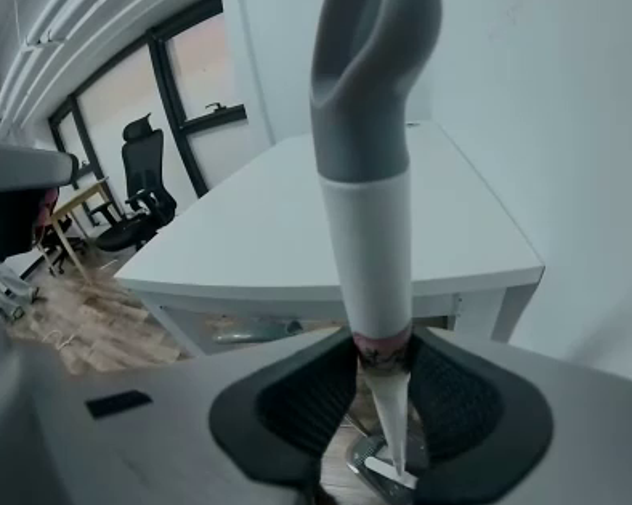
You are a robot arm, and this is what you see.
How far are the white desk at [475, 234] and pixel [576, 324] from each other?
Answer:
Estimated: 134 mm.
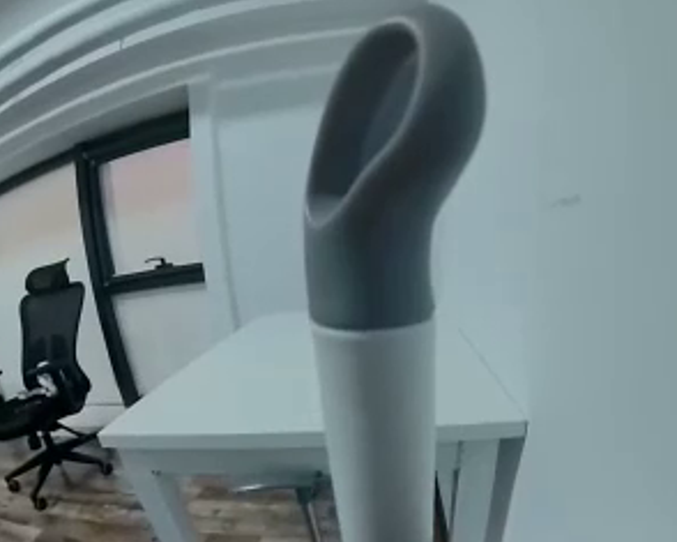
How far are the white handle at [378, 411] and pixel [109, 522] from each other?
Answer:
Estimated: 1806 mm.
